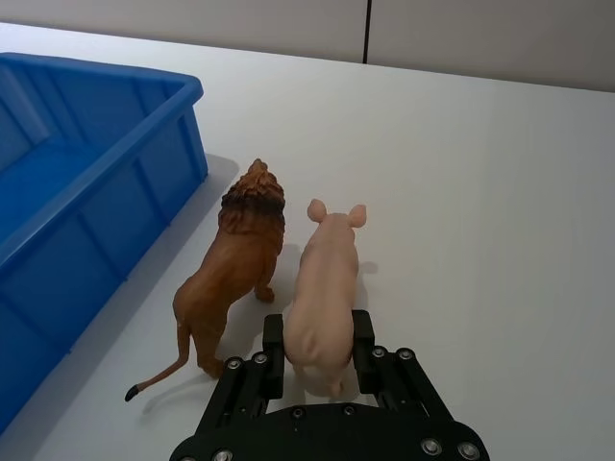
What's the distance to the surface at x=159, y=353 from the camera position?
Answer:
19.5 cm
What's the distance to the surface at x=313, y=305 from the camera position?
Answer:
16.1 cm
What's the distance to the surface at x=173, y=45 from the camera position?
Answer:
46.1 cm
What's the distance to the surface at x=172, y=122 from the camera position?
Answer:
22.7 cm
